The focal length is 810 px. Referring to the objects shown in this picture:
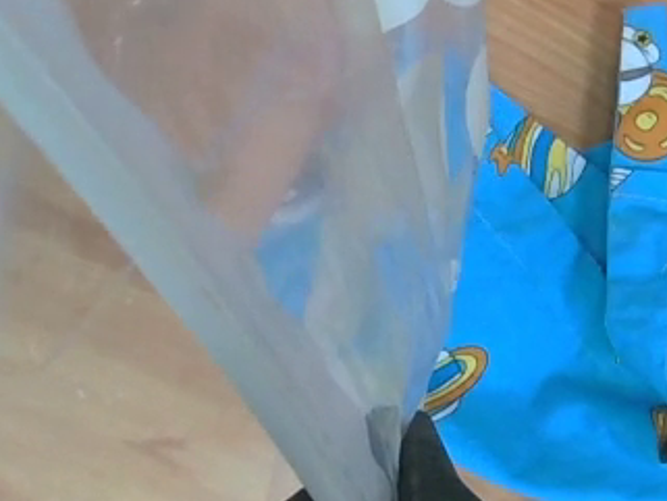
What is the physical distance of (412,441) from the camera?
12.2 cm

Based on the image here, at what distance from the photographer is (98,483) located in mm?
325

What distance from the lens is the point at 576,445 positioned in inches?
12.43

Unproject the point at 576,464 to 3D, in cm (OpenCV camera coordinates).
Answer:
(9.8, 8.6, 31.2)

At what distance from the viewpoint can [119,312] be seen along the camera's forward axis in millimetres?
323

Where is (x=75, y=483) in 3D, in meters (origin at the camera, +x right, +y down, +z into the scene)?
(-0.101, 0.092, 0.324)

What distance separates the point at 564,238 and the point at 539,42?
83mm

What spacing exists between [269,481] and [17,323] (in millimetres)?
115

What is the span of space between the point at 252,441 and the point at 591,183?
0.180 metres

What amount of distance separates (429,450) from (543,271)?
0.765 ft

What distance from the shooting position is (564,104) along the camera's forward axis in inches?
13.54

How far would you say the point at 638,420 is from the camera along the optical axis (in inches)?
11.95

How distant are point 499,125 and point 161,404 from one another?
0.177 m

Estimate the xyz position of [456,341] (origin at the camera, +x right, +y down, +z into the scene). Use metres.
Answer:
(0.052, 0.038, 0.335)

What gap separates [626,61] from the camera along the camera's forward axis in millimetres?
316

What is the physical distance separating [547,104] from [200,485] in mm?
215

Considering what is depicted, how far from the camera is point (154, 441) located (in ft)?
1.075

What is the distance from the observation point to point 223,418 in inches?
13.03
